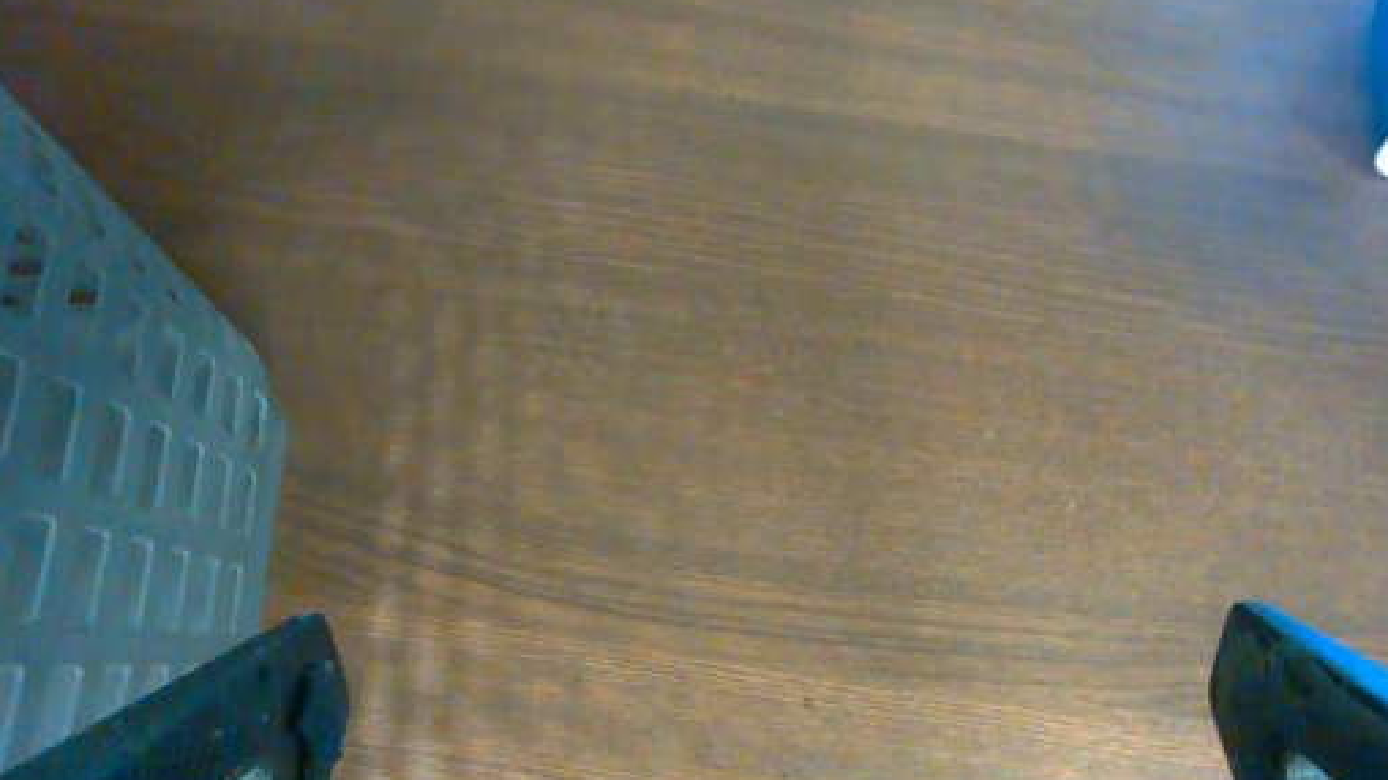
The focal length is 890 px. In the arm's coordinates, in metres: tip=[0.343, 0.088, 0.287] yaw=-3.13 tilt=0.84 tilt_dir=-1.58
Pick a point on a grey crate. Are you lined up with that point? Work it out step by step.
Grey crate: at (94, 413)
Going straight down, the gripper lands at: (766, 688)
Error right in the image ≈ -0.204 m
Error up in the image ≈ 0.073 m
Image right, in the arm's axes = (cos(yaw), sin(yaw)) = (cos(-3.13), sin(-3.13)) = (-1.000, -0.012)
Image up, in the arm's axes = (-sin(yaw), cos(yaw)) = (0.012, -1.000)
Move = error right × image right + error up × image up = -0.204 × (-1.000, -0.012) + 0.073 × (0.012, -1.000) = (0.205, -0.071) m
New position = tip + move = (0.343, 0.088) + (0.205, -0.071) = (0.548, 0.017) m
Distance to move = √(0.205² + (-0.071)²) = 0.217 m
Lined up (within 0.02 m)? 0.217 ≥ 0.02, so no
